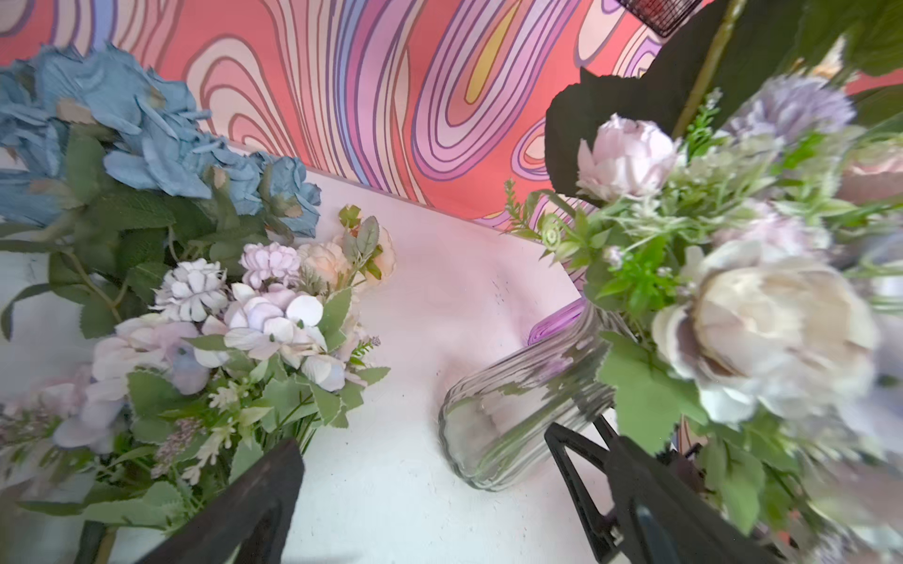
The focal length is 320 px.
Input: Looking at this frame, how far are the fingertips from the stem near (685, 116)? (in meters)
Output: 0.186
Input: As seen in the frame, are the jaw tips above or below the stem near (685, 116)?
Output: Below.
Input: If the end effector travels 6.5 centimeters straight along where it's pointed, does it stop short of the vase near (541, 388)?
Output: Yes.
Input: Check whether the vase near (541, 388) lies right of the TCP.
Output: Yes.
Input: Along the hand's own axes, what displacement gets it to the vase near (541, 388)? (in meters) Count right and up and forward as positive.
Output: 0.072, -0.102, 0.128
